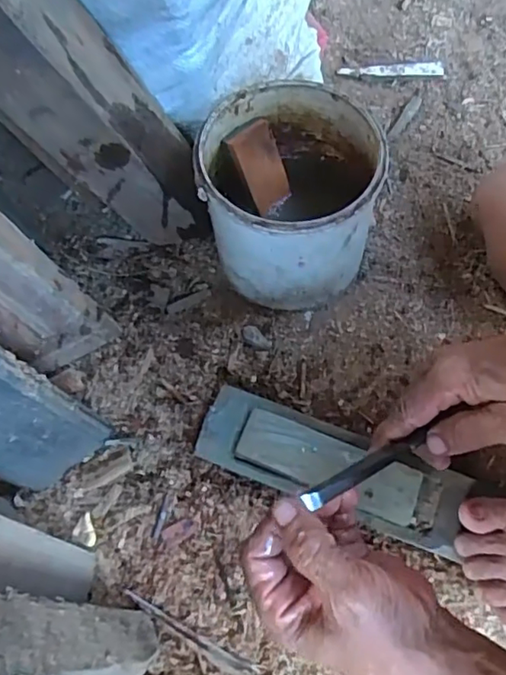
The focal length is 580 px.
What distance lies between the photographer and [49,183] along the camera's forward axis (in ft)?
2.50

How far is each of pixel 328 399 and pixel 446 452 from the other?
0.23 m

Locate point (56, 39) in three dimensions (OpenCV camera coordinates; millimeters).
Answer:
(-153, -234, 445)

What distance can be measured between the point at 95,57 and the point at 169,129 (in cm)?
12.4

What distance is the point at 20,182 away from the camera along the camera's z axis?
76.8 centimetres

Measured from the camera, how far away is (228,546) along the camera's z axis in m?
0.58

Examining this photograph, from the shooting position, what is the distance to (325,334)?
64.8 centimetres

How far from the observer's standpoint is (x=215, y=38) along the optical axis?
1.857 feet

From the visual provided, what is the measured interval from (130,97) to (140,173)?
71 mm

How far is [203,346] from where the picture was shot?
25.58 inches

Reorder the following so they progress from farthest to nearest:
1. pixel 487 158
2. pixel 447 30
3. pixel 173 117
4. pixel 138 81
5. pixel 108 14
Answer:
pixel 447 30, pixel 487 158, pixel 173 117, pixel 138 81, pixel 108 14

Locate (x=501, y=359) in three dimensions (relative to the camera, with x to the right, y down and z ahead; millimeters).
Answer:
(165, 14, 374)

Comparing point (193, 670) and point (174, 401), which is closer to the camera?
point (193, 670)

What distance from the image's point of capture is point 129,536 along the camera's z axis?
23.21 inches

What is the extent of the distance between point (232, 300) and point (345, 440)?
0.21m

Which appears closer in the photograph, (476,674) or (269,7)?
(476,674)

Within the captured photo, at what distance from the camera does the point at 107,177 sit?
578mm

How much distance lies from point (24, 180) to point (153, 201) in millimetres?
257

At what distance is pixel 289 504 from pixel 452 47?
0.76m

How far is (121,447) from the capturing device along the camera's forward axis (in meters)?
0.62

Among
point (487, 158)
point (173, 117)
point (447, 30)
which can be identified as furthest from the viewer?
point (447, 30)

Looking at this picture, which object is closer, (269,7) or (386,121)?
(269,7)

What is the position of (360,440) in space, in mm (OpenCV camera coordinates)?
(106, 100, 571)
